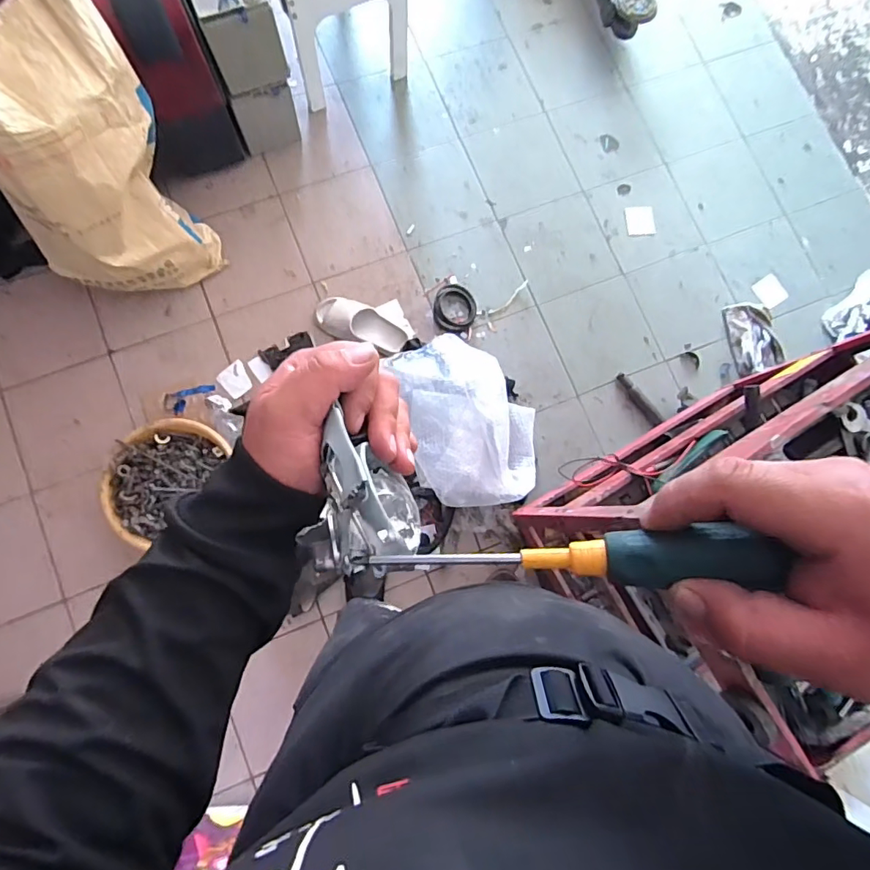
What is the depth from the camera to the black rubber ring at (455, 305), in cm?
152.7
